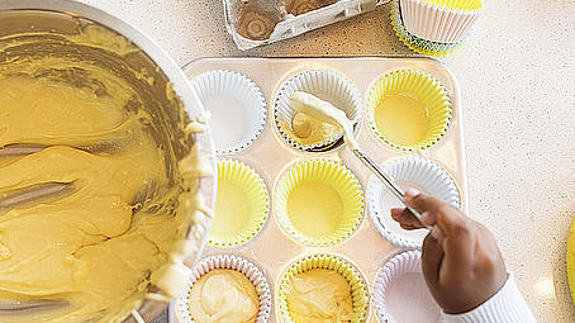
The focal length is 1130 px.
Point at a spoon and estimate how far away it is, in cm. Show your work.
Pixel: (348, 136)
Edge pixels: (300, 91), (431, 231)
Span in pixels = sqrt((431 - 300)^2 + (231 - 91)^2) = 192 px
Physical span: about 15.2 cm
Depth = focal length * physical span / span in pixels = 1130 * 15.2 / 192 = 89.5 cm
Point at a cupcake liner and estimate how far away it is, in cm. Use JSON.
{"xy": [408, 302], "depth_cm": 90.7}
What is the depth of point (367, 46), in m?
0.978
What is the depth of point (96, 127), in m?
0.863
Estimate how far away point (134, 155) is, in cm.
85.2
